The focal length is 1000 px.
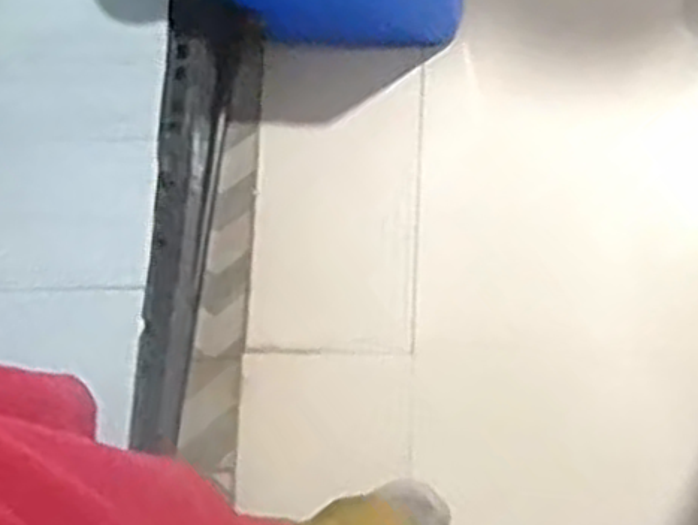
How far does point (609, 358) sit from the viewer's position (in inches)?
57.70

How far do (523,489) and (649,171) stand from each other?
51.8 centimetres

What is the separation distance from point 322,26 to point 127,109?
0.989ft

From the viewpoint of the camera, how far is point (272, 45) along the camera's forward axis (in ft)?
5.048

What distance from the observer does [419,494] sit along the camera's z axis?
1.363 meters

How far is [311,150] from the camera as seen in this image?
1.547 m

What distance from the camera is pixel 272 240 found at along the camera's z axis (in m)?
1.527

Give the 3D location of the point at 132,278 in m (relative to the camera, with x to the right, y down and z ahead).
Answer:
(-0.259, 0.020, 1.299)

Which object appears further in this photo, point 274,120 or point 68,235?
point 274,120

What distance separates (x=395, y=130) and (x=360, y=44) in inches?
5.45

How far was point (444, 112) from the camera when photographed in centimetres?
153.8

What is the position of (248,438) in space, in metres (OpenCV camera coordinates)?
(-0.135, 0.246, 1.457)

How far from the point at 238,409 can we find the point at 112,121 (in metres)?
0.427

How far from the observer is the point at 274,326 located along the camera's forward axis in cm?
149.0

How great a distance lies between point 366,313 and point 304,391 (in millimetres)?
143

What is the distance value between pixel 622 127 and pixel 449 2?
1.077 feet

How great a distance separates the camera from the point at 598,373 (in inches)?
57.42

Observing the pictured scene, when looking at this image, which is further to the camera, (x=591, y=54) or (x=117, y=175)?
(x=591, y=54)

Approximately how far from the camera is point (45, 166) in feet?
4.582

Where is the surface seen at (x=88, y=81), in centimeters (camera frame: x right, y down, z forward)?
(-33.3, -23.8, 139.5)

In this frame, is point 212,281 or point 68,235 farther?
point 212,281
